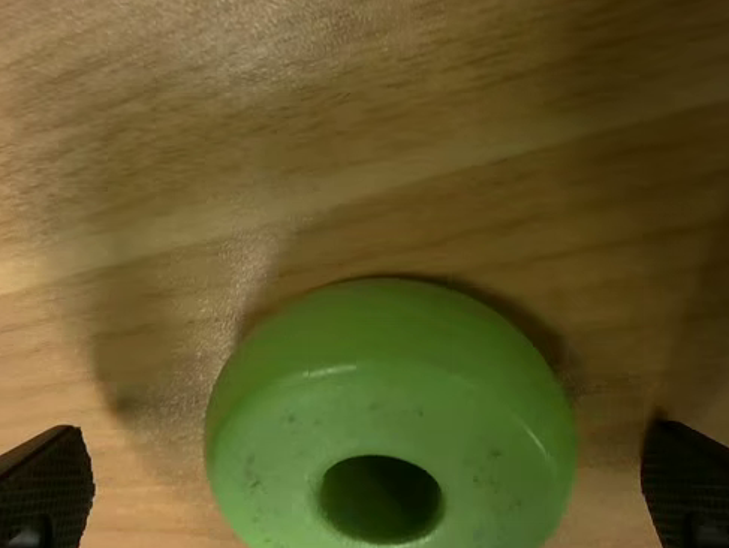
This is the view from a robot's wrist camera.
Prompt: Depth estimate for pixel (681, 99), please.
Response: I'd estimate 6.8 cm.

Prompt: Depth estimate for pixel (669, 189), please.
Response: I'd estimate 7.4 cm.

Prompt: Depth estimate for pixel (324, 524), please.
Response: I'd estimate 8.4 cm.

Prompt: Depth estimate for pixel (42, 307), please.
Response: I'd estimate 9.3 cm.

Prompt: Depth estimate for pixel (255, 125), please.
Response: I'd estimate 7.4 cm.

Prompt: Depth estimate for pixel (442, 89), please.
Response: I'd estimate 7.0 cm.

